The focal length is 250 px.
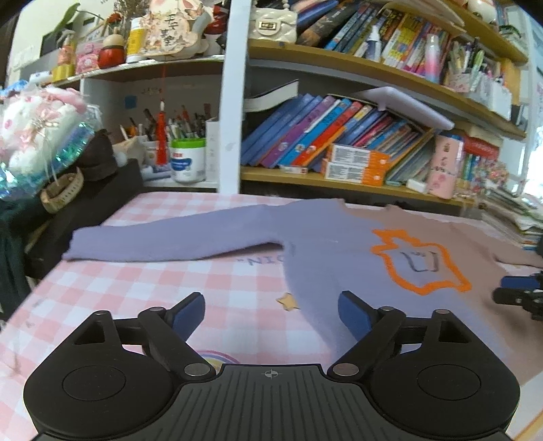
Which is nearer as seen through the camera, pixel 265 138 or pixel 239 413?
pixel 239 413

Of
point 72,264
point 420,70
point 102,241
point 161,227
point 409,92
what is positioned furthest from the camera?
point 409,92

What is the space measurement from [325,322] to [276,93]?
1.488ft

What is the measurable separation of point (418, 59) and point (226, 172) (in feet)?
1.911

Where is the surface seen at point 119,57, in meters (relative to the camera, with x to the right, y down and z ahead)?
(-0.364, -0.421, 0.409)

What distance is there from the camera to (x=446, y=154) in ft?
1.661

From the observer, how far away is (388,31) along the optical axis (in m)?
0.434

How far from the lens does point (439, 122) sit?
45.4 cm

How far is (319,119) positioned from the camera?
0.538m

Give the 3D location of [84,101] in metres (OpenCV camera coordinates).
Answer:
(-0.367, -0.259, 0.341)

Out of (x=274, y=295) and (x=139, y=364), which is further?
(x=274, y=295)

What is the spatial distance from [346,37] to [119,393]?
0.681m

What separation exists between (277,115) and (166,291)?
46.3 centimetres

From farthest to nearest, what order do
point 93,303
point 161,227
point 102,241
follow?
point 161,227 → point 102,241 → point 93,303

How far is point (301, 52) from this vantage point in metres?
0.414

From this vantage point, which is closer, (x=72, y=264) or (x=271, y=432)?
(x=271, y=432)

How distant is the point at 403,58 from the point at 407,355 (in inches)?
27.29

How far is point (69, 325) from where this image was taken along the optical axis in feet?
0.531

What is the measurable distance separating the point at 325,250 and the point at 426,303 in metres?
0.140

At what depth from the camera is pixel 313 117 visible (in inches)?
21.14

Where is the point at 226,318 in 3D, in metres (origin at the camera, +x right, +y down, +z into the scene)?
(-0.040, 0.073, 0.209)

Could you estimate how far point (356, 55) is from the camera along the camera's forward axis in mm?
471

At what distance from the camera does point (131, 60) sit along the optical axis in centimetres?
41.7
